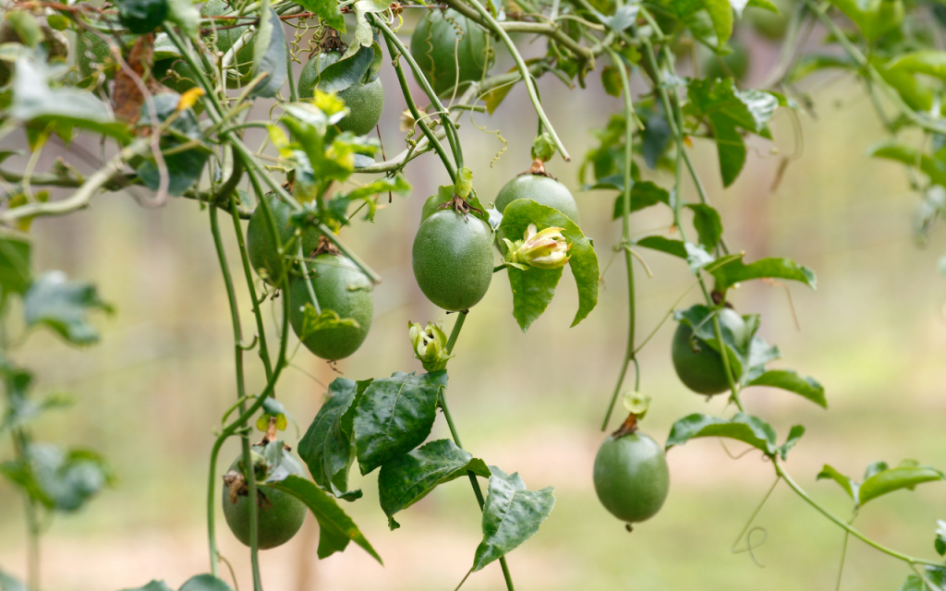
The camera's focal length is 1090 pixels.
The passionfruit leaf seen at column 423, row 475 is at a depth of 64.5 cm.
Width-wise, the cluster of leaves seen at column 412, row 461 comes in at 14.8 cm.
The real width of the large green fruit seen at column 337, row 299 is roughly 5.1 cm.
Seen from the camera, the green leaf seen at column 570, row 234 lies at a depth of 68.0 cm.
